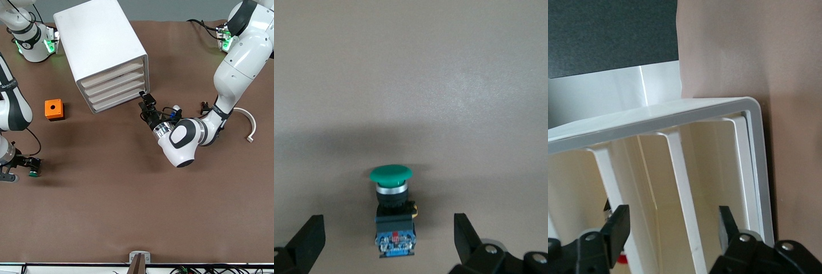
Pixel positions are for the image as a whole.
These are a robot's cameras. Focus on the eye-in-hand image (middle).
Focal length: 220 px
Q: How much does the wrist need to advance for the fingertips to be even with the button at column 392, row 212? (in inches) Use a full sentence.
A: Counting only the direction the gripper points, the button at column 392, row 212 is ahead of the jaw tips by 1.4 inches.
